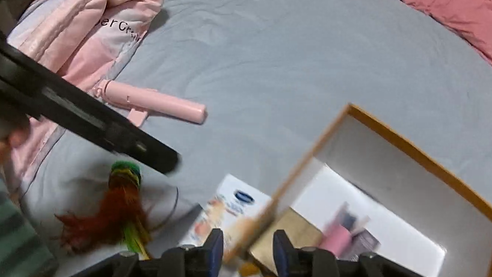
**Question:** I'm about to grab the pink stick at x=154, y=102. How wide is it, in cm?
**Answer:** 3.5 centimeters.

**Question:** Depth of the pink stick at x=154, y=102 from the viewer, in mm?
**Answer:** 402 millimeters.

